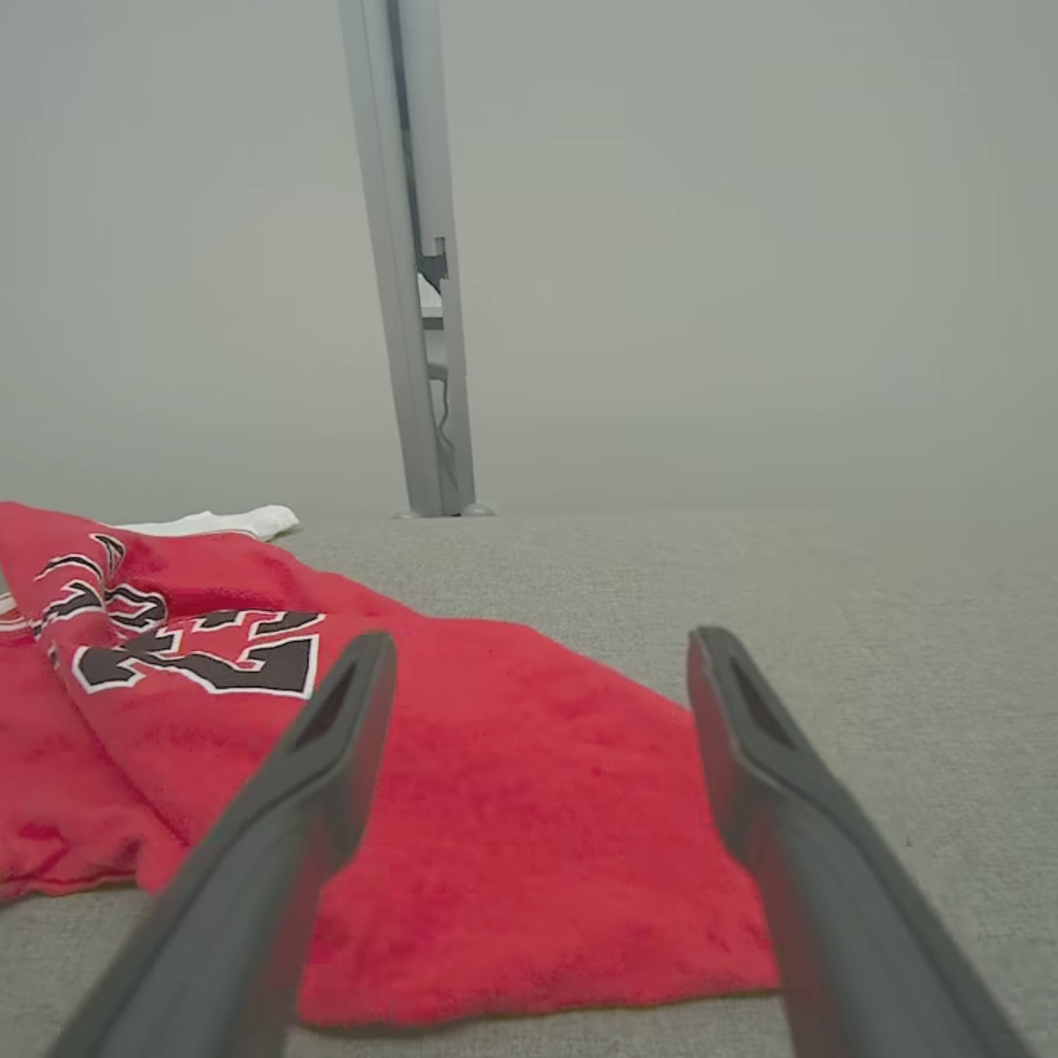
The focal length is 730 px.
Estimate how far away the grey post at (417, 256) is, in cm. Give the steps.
Actual size ~ 6.8 cm
Edges: (375, 260), (451, 253)
Size in pixels = sqrt((451 - 375)**2 + (260 - 253)**2) = 76 px
Depth = focal length * actual size / size in pixels = 730 * 6.8 / 76 = 65.3 cm
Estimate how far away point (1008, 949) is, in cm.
19.2
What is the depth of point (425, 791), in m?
0.215
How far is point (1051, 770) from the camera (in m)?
0.248
